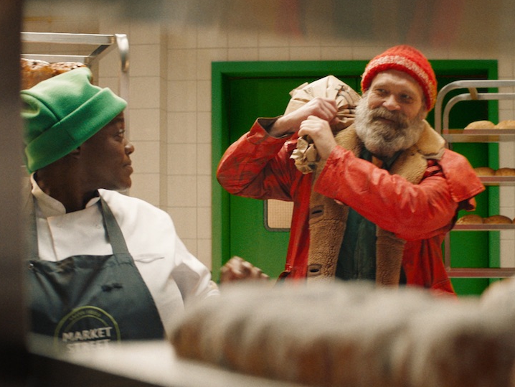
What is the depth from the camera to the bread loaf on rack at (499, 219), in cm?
303.3
